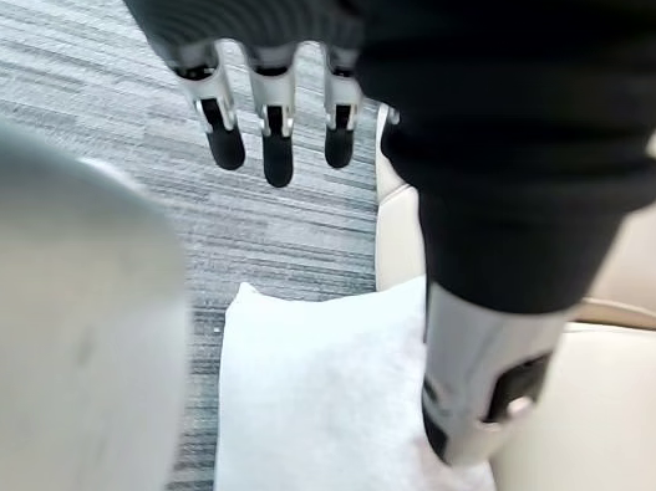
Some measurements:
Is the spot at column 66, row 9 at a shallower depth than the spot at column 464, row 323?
no
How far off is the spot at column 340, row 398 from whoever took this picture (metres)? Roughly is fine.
About 0.34 m from the camera.
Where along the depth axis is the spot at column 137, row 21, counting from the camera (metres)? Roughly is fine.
The camera is 0.08 m from the spot at column 137, row 21.
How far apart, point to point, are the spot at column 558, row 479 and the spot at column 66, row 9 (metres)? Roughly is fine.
Around 0.85 m.
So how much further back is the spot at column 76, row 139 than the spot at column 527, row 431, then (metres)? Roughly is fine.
I'd say 0.18 m.
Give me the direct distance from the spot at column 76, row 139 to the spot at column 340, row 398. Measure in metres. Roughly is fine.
Straight line: 0.51 m.
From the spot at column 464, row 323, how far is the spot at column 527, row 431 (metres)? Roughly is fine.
Around 0.34 m, point to point.
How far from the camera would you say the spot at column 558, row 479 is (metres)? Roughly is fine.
0.32 m.
